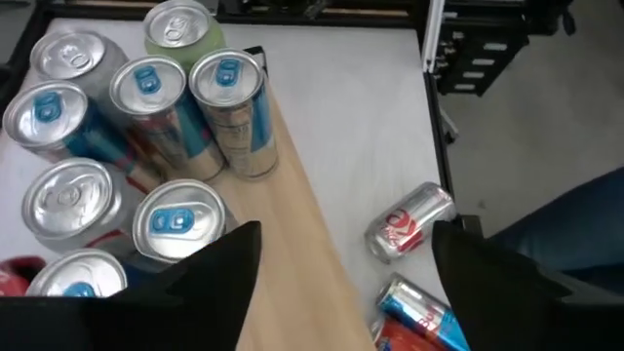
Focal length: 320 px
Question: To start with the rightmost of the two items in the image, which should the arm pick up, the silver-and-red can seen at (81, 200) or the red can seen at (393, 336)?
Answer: The red can.

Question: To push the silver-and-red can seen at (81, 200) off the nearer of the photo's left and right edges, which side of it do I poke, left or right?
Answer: Right.

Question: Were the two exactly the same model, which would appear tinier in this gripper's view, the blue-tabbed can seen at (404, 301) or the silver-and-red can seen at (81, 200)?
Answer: The blue-tabbed can.

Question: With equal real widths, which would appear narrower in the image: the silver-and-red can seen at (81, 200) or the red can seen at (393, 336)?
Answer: The red can.

